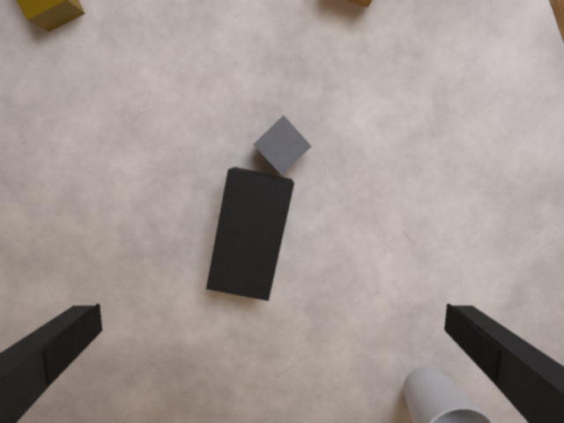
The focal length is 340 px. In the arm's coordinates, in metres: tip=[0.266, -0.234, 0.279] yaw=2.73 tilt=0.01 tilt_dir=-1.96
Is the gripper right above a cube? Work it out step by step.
Cube: pixel (282, 144)
Spot straight below the gripper: (275, 206)
Offset right in the picture ≈ 0.006 m
Offset up in the picture ≈ 0.055 m
Picture right, in the arm's axes = (cos(yaw), sin(yaw)) = (cos(2.73), sin(2.73)) = (-0.916, 0.400)
Picture up, in the arm's axes = (-sin(yaw), cos(yaw)) = (-0.400, -0.916)
Move = offset right × picture right + offset up × picture up = 0.006 × (-0.916, 0.400) + 0.055 × (-0.400, -0.916) = (-0.027, -0.048) m
Goal = tip + move = (0.266, -0.234) + (-0.027, -0.048) = (0.239, -0.282) m
Distance to move = √((-0.027)² + (-0.048)²) = 0.055 m
Lined up (within 0.02 m)? 0.055 ≥ 0.02, so no
